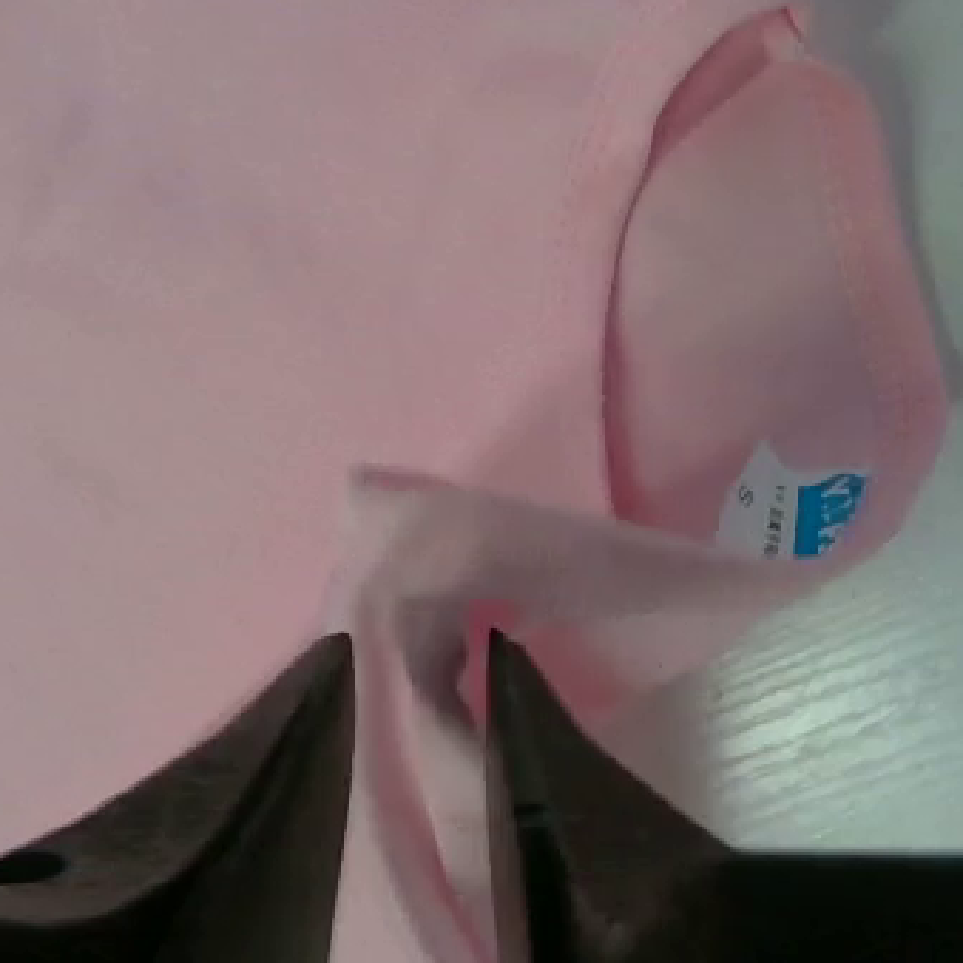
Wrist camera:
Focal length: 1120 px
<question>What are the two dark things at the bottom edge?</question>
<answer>Gripper fingers</answer>
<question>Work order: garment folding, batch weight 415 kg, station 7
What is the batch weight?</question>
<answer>The batch weight is 415 kg.</answer>
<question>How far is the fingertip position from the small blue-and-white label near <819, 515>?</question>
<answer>It's 9.5 centimetres.</answer>
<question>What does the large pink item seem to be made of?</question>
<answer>Soft fabric</answer>
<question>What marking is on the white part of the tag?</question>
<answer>Small dark print, including an S</answer>
